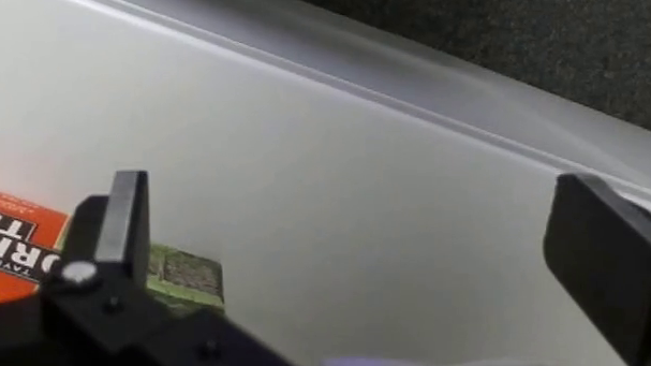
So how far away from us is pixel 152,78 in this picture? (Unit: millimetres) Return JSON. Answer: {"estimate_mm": 396}
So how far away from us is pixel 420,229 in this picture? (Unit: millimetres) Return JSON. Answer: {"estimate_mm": 445}
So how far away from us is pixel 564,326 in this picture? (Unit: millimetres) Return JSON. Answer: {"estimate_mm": 478}
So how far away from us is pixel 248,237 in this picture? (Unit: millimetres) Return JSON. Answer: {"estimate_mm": 431}
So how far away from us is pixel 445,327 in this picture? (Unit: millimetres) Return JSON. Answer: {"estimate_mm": 467}
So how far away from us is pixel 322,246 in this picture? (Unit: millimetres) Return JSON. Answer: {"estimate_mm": 439}
